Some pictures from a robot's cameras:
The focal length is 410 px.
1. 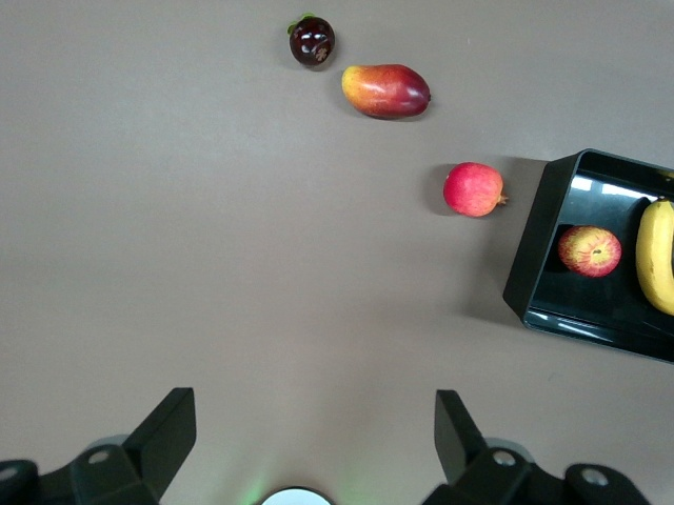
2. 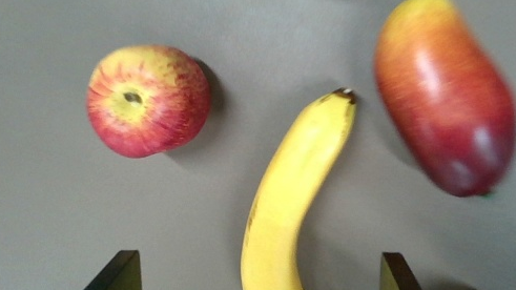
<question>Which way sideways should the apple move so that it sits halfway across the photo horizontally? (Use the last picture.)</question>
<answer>right</answer>
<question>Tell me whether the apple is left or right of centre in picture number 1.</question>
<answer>right</answer>
